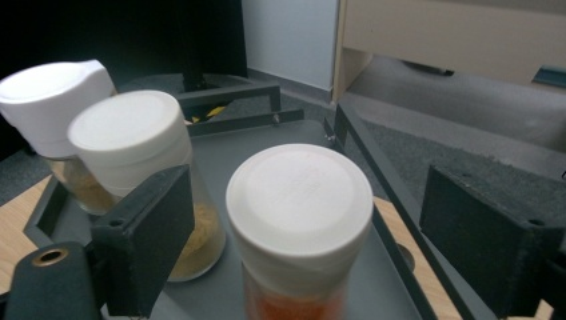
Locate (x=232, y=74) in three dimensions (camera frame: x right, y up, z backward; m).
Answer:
(-0.326, 0.565, -1.902)

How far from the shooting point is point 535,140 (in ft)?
4.853

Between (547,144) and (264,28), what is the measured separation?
1605 millimetres

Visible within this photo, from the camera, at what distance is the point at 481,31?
3.859 ft

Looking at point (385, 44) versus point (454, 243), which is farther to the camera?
point (385, 44)

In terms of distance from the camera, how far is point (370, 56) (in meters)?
2.063

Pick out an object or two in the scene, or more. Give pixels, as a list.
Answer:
- cap [299,200]

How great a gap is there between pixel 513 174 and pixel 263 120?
143.1cm

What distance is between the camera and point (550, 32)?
3.504 feet

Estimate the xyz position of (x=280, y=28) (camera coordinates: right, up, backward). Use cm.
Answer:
(-0.9, 73.2, -161.1)

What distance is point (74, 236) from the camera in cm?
27.0

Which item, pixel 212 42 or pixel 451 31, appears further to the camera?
pixel 212 42

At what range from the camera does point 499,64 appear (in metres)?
1.220

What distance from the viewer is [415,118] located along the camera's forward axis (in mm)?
1644

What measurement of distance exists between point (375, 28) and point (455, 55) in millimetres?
375

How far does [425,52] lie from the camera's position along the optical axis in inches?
52.64

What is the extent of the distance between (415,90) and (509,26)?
0.741 metres
